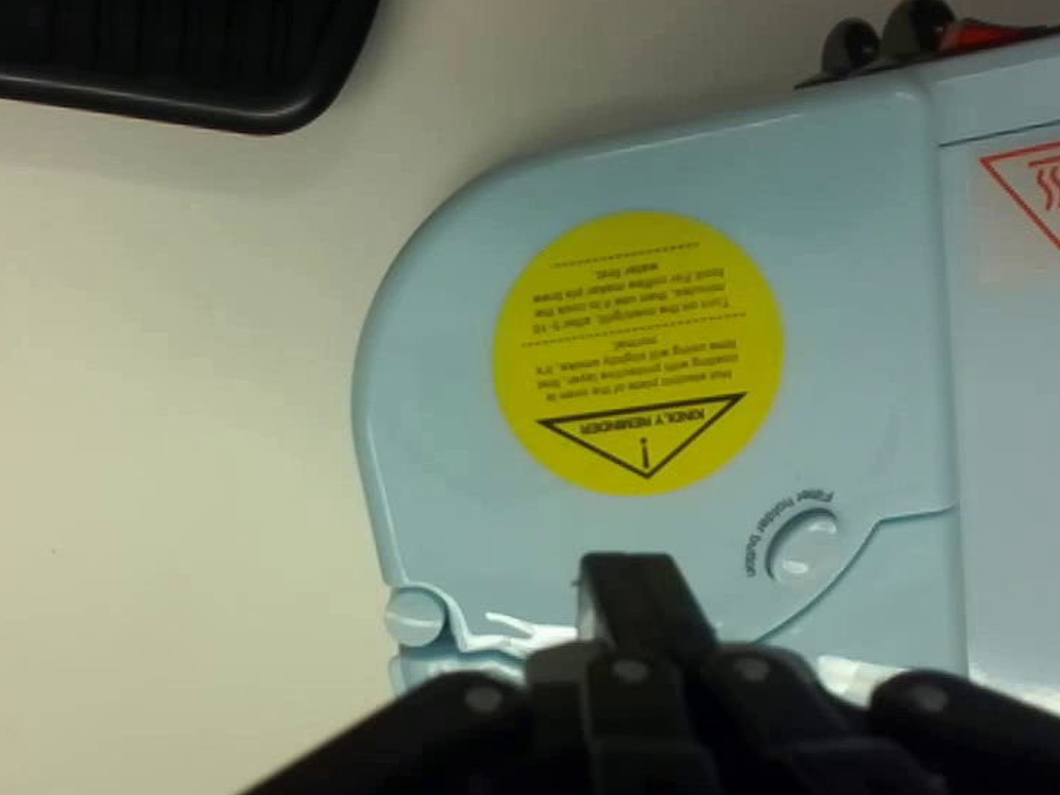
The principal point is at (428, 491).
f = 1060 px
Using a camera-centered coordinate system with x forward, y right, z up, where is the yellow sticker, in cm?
(23.8, 4.7, 3.1)
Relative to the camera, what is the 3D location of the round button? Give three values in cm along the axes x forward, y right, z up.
(24.8, 8.8, -1.3)
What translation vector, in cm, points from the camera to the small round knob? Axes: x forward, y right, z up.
(26.2, -0.3, -3.1)
